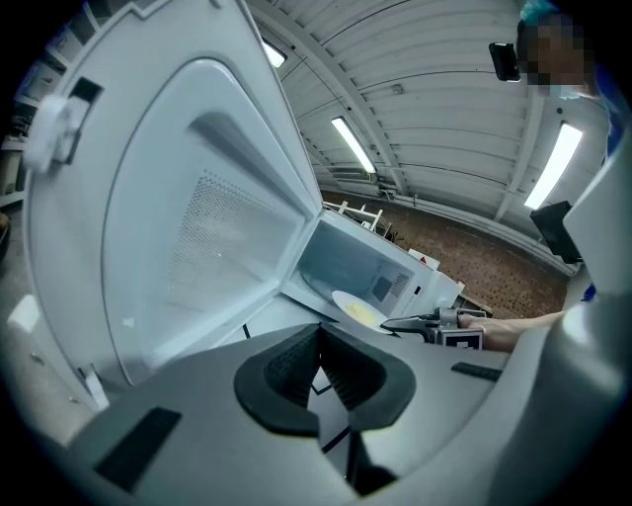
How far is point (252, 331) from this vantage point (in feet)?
0.722

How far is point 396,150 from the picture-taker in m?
2.082

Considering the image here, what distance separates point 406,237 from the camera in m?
2.871

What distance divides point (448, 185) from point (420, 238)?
1159 millimetres

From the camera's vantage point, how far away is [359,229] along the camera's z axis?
13.18 inches

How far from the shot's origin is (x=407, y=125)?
1.477 meters

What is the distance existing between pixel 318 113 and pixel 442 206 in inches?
107.94

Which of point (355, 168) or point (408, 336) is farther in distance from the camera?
point (355, 168)

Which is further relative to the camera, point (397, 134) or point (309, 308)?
point (397, 134)

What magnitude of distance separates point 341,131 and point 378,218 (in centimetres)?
165.5

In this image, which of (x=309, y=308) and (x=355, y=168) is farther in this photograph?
(x=355, y=168)

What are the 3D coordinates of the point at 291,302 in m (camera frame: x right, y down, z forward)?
(-0.065, 0.131, 0.376)

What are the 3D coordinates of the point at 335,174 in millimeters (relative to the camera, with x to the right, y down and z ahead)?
(482, -2065, 3669)

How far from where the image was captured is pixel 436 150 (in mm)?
1566

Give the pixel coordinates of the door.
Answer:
[198,228]

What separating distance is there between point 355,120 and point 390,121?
58.7cm

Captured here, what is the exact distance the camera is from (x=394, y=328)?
243 millimetres

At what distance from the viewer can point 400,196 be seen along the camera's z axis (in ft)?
9.110
